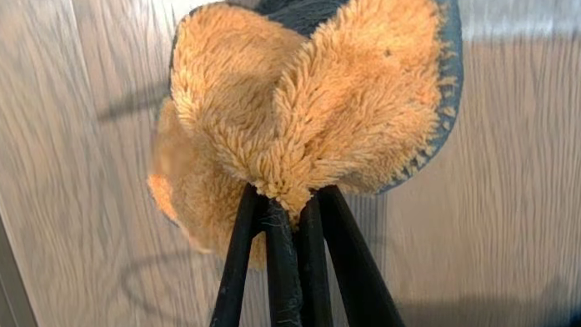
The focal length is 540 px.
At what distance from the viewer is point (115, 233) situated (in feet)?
1.71

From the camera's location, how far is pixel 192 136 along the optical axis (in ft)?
0.50

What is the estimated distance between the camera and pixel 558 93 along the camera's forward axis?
49.8cm

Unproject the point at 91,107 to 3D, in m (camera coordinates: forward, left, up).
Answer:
(0.473, 0.176, 0.049)

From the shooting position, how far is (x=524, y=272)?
56.4 cm

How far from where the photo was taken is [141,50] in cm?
46.0

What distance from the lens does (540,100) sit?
499 millimetres

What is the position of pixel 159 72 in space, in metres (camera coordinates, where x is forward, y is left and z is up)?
(0.467, 0.113, 0.077)

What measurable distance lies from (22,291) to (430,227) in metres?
0.42

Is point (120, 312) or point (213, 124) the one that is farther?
point (120, 312)

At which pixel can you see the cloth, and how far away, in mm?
[310, 100], 130 mm

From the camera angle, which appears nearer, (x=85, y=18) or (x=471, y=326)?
(x=85, y=18)

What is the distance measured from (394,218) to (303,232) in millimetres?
418

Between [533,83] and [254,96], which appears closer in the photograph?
[254,96]

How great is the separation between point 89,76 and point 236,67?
350 mm

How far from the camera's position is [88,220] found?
51.3 centimetres

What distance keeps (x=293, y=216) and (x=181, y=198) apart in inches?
1.65

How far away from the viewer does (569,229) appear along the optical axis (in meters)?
0.55
